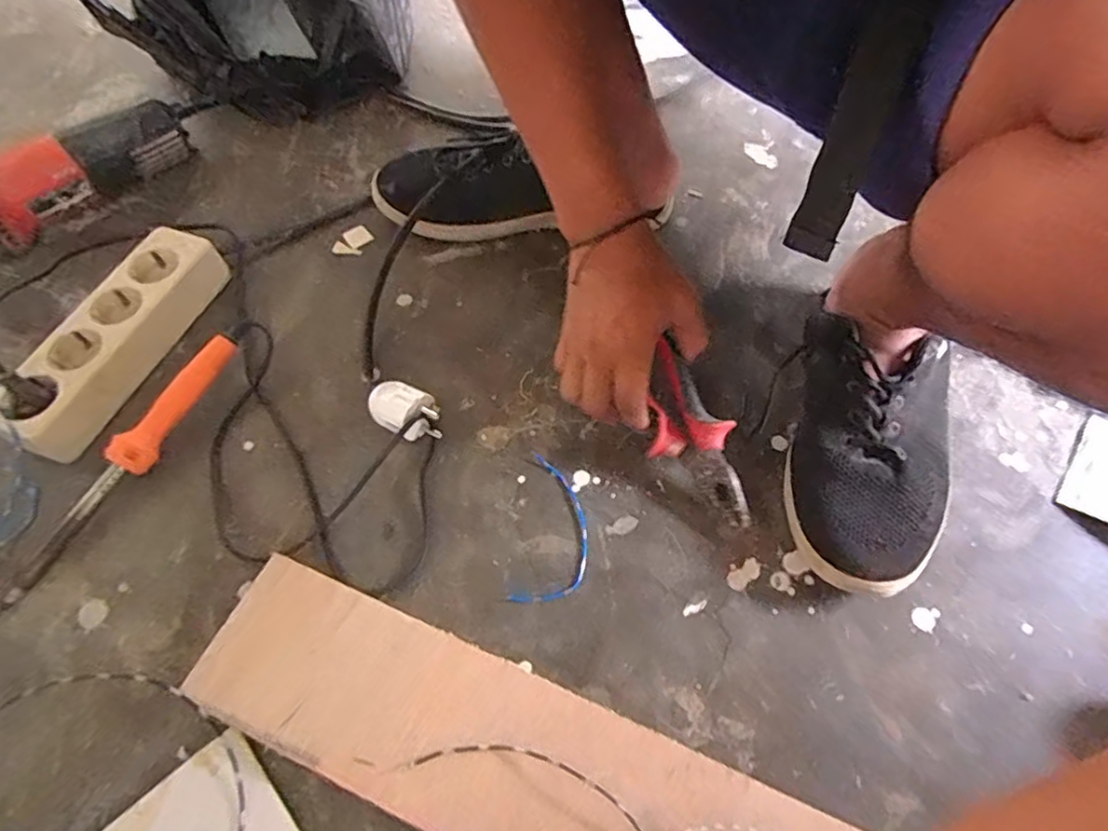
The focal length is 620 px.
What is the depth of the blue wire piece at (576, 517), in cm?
43.2
